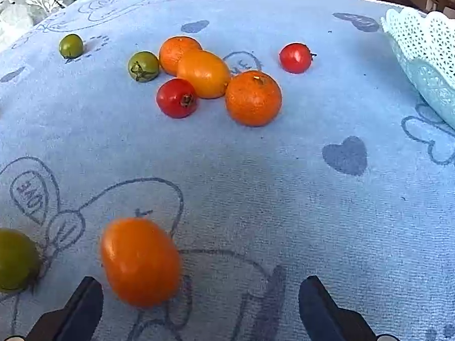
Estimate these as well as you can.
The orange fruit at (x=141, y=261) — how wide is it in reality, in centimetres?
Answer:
About 3 cm.
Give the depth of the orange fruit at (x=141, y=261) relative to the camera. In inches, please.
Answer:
About 5 in.
